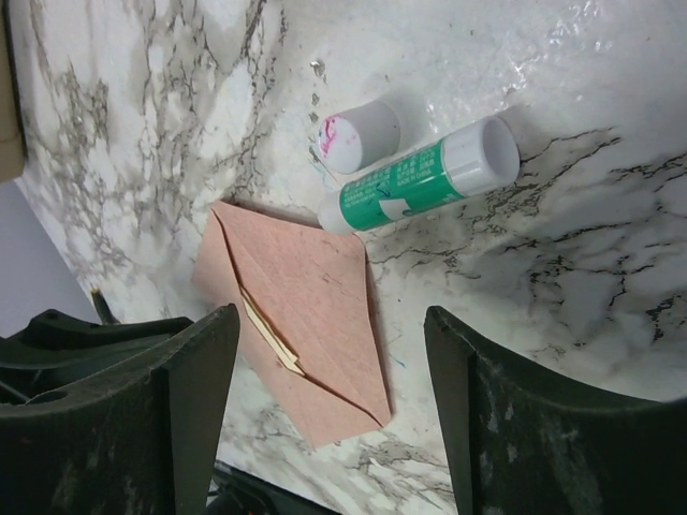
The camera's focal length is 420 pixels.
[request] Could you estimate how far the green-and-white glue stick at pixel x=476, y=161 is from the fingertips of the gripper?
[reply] 0.07 m
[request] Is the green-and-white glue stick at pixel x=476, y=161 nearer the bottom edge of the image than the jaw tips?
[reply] no
